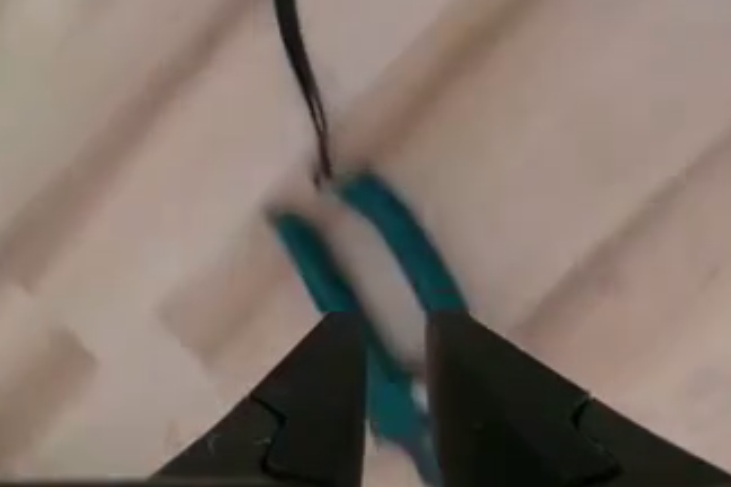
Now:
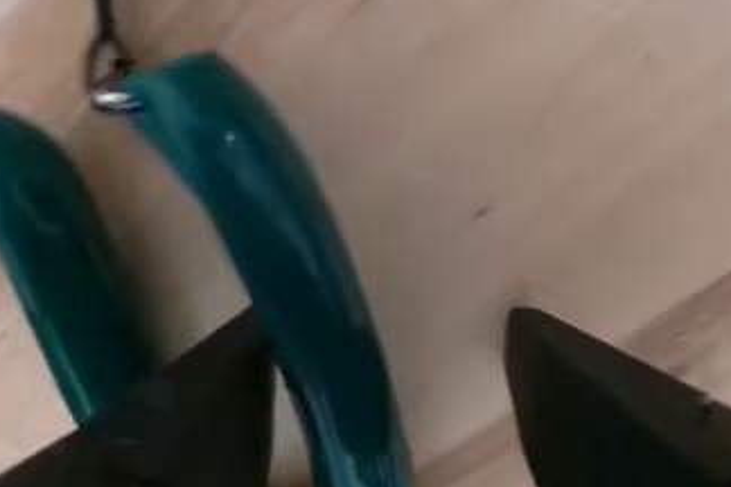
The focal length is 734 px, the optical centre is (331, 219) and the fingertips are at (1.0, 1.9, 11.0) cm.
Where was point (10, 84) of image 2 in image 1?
[281, 182]
